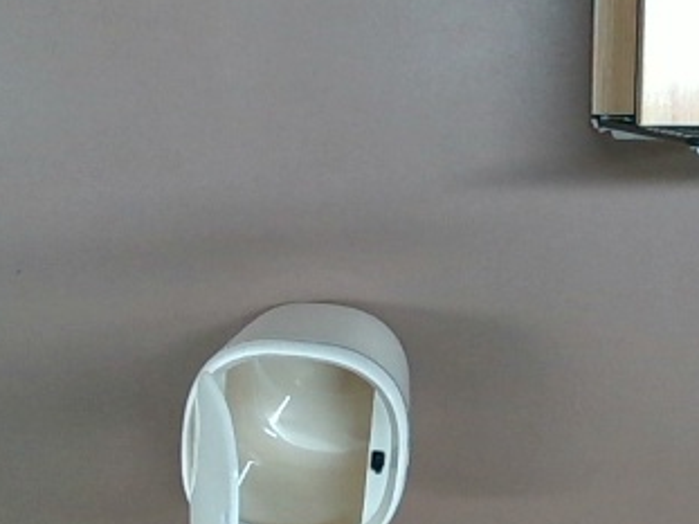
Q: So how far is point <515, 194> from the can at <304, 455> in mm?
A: 228
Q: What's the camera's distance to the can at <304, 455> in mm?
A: 580
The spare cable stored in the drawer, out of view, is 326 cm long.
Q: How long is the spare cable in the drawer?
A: 326 cm
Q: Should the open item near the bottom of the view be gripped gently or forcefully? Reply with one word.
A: Gently
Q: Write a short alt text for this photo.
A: Open white container on a plain surface
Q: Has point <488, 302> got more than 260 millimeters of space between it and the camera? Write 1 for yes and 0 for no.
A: 1
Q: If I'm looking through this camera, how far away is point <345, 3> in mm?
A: 584
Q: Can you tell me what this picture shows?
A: An open, rounded white container sits on a plain greyish-brown surface, with part of a wood-toned object with dark edging at the upper right.
